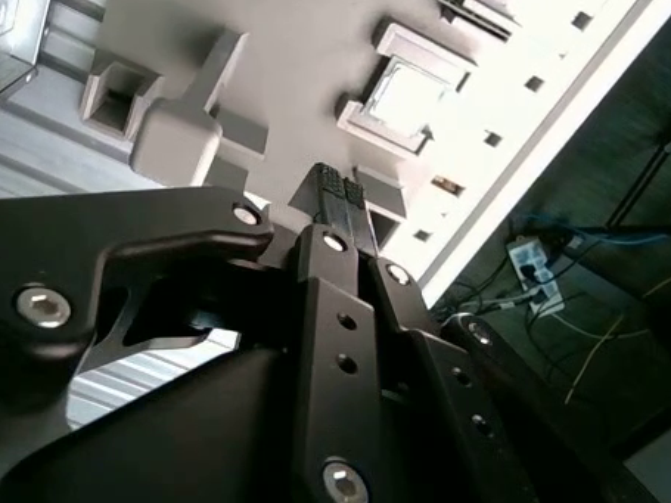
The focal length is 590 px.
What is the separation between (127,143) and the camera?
371mm

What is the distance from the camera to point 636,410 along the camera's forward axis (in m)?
1.719

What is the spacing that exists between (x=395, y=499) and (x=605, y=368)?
1719mm

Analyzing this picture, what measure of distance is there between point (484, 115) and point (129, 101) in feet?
0.707

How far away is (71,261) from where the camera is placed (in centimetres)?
8.0

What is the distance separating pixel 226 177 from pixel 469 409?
0.287 meters

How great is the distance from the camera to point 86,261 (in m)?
0.082

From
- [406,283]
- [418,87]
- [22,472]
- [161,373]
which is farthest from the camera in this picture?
[161,373]

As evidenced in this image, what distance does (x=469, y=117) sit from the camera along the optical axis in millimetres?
366

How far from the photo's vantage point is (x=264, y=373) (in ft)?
0.286

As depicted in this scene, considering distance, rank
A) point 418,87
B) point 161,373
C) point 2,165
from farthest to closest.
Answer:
point 161,373 → point 2,165 → point 418,87

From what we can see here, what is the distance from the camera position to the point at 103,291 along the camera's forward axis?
0.296 ft

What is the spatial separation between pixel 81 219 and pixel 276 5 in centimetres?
26.8

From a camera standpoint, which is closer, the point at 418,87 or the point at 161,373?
the point at 418,87

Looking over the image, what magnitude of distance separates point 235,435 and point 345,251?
62 mm

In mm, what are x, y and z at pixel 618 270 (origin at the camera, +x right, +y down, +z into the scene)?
(671, 46, 1433)

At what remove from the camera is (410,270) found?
0.432 m

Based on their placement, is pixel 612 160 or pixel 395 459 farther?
pixel 612 160

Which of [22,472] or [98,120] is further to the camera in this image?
[98,120]

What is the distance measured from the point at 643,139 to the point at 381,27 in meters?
1.137

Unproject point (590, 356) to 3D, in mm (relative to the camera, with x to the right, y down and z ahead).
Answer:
(648, 268, 1525)

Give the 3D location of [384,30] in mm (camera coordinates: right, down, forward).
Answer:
(26, -120, 324)

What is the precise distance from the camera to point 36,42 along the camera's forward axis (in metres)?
0.325
